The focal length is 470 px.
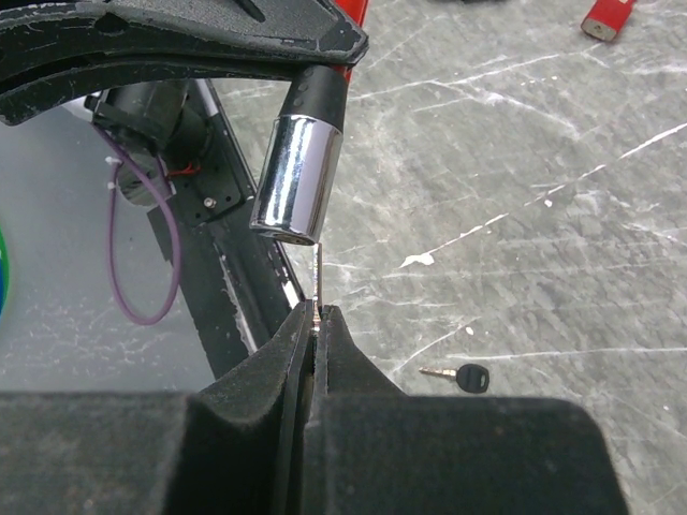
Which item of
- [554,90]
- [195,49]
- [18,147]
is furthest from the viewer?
[18,147]

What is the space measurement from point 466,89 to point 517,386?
29.8 cm

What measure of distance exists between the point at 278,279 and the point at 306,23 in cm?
35.6

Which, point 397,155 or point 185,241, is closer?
point 397,155

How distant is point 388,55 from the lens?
1.658ft

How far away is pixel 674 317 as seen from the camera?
0.408m

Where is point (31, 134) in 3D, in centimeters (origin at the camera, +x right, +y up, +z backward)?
(-40.9, 16.1, -59.8)

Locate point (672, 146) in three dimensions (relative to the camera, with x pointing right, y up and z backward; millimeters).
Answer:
(302, 102, -429)

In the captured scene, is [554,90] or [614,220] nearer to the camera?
[614,220]

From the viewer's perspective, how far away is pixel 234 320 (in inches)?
19.41

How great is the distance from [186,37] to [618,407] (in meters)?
0.439

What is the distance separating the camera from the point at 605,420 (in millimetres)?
407

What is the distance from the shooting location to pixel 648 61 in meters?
0.444

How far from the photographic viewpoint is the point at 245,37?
149 millimetres

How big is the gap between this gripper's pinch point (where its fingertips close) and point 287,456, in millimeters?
90

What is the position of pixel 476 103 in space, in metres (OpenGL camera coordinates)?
(0.135, 0.157, -0.475)

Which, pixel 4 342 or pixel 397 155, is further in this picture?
pixel 4 342

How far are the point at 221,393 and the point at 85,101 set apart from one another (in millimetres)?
398

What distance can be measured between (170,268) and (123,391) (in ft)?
0.475

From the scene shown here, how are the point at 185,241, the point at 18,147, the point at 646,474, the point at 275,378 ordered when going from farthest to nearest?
the point at 18,147 → the point at 185,241 → the point at 646,474 → the point at 275,378

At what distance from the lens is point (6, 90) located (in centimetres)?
13.8

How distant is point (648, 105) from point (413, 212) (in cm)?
24.0

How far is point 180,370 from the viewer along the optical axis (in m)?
0.499

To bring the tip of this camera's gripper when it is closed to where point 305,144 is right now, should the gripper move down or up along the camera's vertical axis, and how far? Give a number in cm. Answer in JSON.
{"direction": "up", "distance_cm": 5.5}

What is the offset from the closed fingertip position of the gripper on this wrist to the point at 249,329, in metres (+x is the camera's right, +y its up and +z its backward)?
(-0.091, -0.058, -0.339)

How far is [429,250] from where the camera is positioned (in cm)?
46.3

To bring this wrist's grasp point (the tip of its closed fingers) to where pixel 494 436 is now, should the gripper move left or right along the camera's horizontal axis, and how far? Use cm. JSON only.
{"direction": "right", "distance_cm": 1.9}
